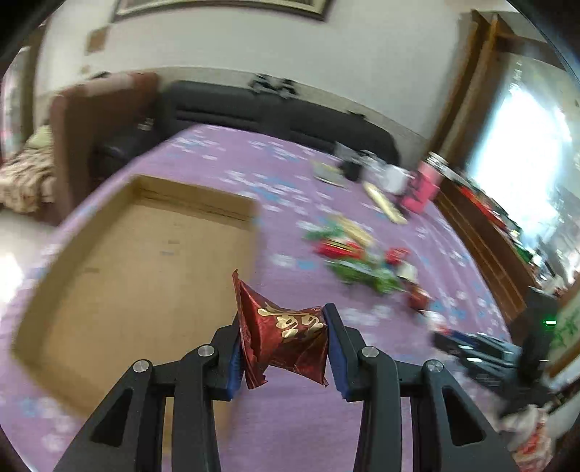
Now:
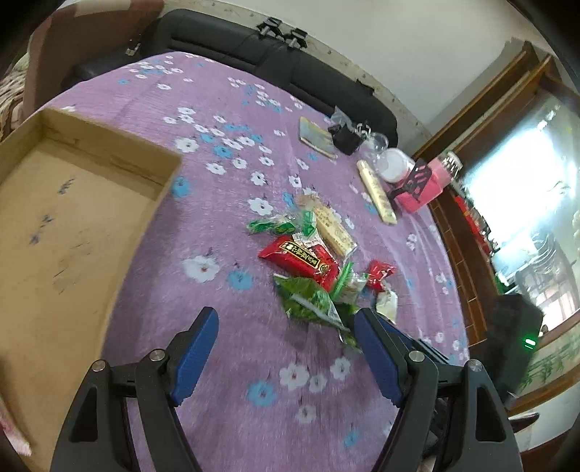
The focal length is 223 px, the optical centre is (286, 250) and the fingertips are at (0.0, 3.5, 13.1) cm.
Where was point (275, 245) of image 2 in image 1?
[322, 245]
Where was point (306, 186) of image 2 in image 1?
[332, 209]
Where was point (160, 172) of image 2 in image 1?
[243, 212]
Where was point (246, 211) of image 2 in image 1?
[298, 229]
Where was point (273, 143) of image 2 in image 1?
[301, 186]
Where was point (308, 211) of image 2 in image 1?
[338, 224]
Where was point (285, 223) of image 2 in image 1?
[325, 233]
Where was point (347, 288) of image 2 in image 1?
[374, 263]
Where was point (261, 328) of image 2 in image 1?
[326, 288]
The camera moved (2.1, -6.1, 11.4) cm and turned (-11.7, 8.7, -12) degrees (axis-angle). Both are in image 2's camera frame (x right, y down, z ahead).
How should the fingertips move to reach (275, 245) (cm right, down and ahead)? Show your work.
Match in image 1: (322, 245)
Lens distortion: small
With the camera's turn undone = (322, 245) rotated by (11.7, -8.7, 12) degrees = (293, 203)
Parallax in y = 203 − 245 = -42 px
Pixels from centre = 203 − 250 = -47 px
Depth = (focal length × move down − pixels from centre × move ahead) / parallax = (223 × (-6.1) − (-47) × 11.4) / (-42) = (-1360.3 − (-535.8)) / (-42) = -824.5 / (-42) = 19.6 cm
Right of the camera = (x − centre x) × depth / focal length = (275 − 286) × 19.6 / 223 = -1.0 cm
Down from the camera = (y − centre y) × depth / focal length = (245 − 250) × 19.6 / 223 = -0.4 cm
Offset = (right, down, depth) − fingertips = (-1.0, -0.4, 19.6) − (0.0, 3.5, 13.1) = (-1.0, -3.9, 6.5) cm
Between the fingers? no
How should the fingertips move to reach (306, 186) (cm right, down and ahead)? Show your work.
Match in image 1: (332, 209)
Lens distortion: too large to triangulate
Estimated depth ≈ 28.2 cm
Right of the camera ≈ 2.6 cm
Down from the camera ≈ -8.3 cm
Offset = (right, down, depth) − fingertips = (2.6, -8.3, 28.2) − (0.0, 3.5, 13.1) = (2.6, -11.8, 15.1) cm
Between the fingers? no
